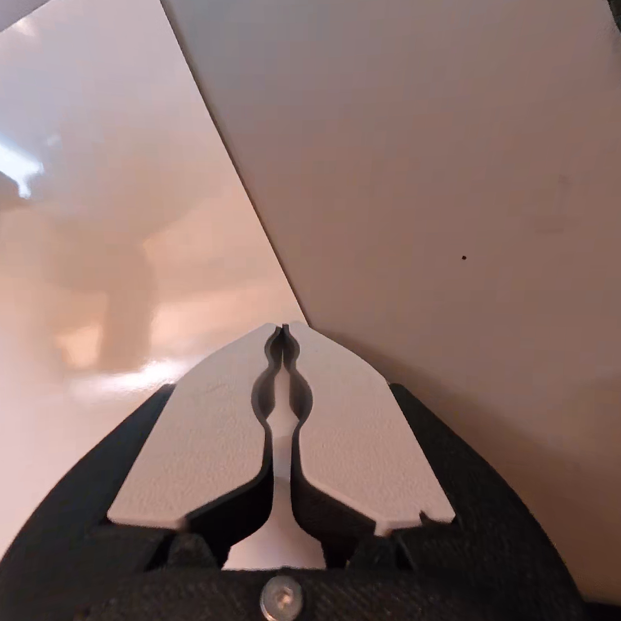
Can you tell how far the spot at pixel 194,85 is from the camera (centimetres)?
approximately 18.0 cm
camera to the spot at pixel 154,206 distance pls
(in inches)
approximately 6.6 in
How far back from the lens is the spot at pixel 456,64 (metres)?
approximately 0.167 m
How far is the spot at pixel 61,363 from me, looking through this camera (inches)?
approximately 6.1 in
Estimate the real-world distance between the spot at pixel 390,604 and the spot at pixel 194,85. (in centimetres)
approximately 20.8 cm
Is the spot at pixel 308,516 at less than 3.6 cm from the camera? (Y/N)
N
